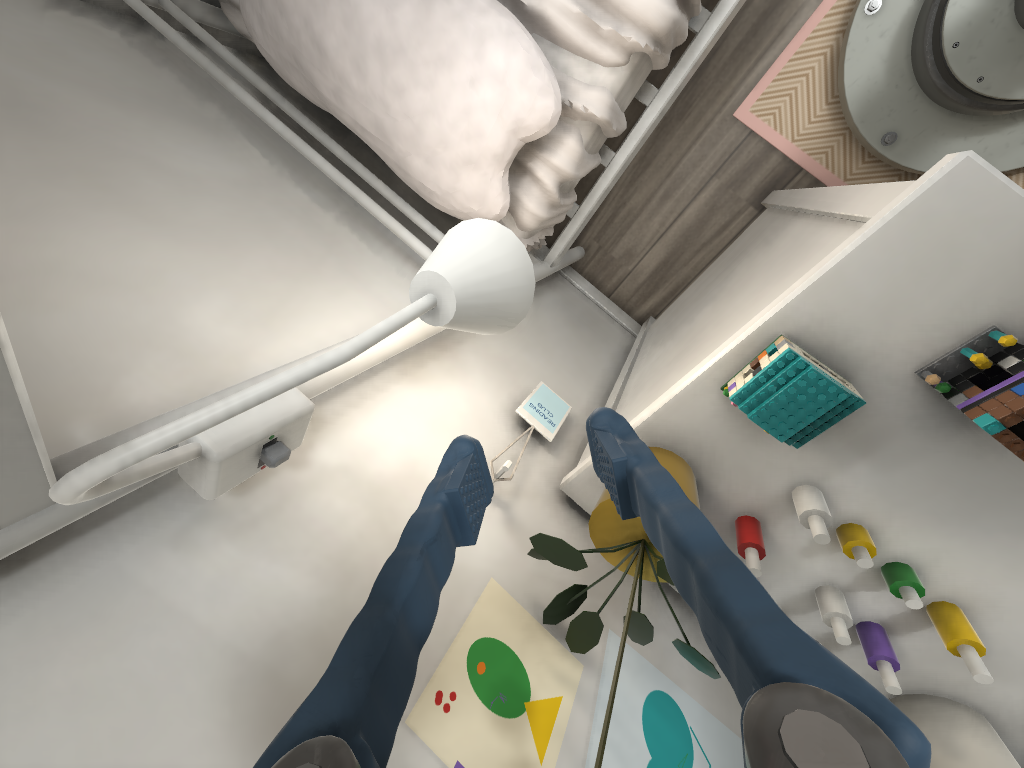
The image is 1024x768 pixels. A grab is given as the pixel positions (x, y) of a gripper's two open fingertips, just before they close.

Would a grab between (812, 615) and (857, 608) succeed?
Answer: Yes

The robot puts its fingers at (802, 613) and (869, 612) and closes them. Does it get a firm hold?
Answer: Yes

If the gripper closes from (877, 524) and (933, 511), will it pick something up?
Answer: No

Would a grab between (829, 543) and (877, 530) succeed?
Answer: Yes

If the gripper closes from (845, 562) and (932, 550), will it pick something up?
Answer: No

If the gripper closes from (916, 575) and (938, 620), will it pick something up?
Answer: No

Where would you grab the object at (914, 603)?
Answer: [[858, 582], [945, 571]]

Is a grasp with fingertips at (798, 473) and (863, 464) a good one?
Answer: No

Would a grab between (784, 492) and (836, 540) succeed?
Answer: Yes

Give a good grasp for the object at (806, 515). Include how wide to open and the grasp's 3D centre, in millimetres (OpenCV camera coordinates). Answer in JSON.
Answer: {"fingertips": [[784, 516], [844, 511]], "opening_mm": 47, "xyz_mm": [288, 124, 366]}

